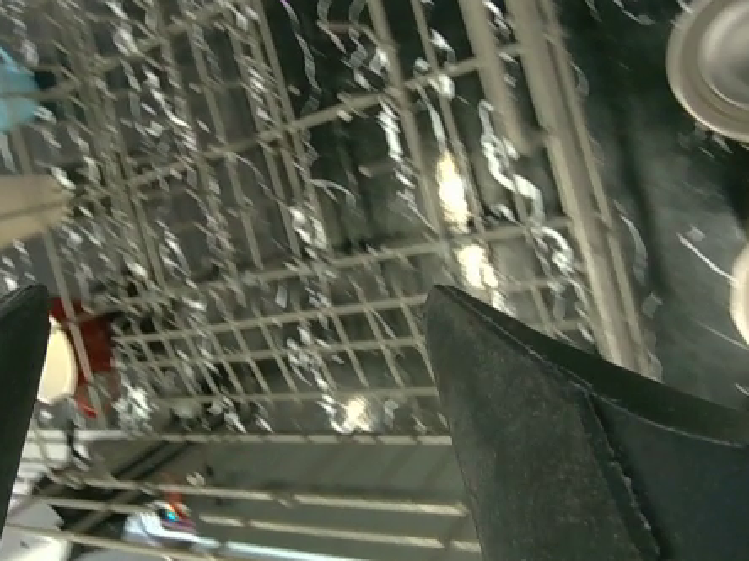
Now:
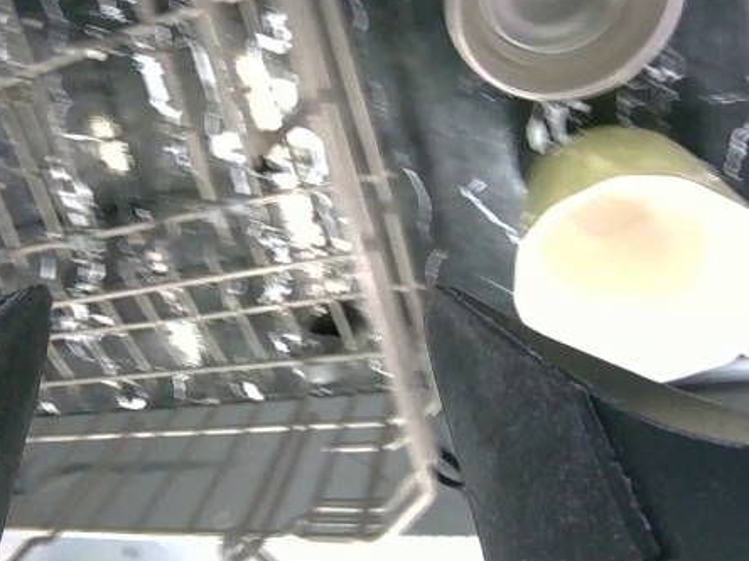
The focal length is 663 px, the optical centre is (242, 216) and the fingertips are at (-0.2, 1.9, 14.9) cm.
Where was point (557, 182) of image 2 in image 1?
out of view
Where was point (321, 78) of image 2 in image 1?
[558, 125]
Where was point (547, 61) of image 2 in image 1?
out of view
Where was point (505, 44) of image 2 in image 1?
[721, 101]
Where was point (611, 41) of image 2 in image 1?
out of view
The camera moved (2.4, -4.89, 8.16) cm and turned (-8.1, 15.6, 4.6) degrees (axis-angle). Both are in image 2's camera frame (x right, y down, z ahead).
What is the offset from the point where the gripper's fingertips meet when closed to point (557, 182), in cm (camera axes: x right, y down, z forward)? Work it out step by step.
Same point in image 1: out of view, so can't triangulate
Depth ≈ 26.9 cm
Right of the camera = (x - centre x) · depth / focal length = (557 - 242) · 26.9 / 663 = 12.8 cm
Down from the camera = (y - centre y) · depth / focal length = (182 - 216) · 26.9 / 663 = -1.4 cm
From the fingertips = (right, down, depth) - fingertips = (12.8, -1.4, 26.9) - (-0.2, 1.9, 14.9) = (13.0, -3.3, 12.0) cm
Is that point where the fingertips would close? no
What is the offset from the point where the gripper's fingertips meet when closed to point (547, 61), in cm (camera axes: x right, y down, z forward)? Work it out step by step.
Same point in image 1: out of view, so can't triangulate
Depth ≈ 29.7 cm
Right of the camera = (x - centre x) · depth / focal length = (547 - 242) · 29.7 / 663 = 13.7 cm
Down from the camera = (y - centre y) · depth / focal length = (61 - 216) · 29.7 / 663 = -6.9 cm
From the fingertips = (right, down, depth) - fingertips = (13.7, -6.9, 29.7) - (-0.2, 1.9, 14.9) = (13.9, -8.8, 14.8) cm
Is that point where the fingertips would close? no
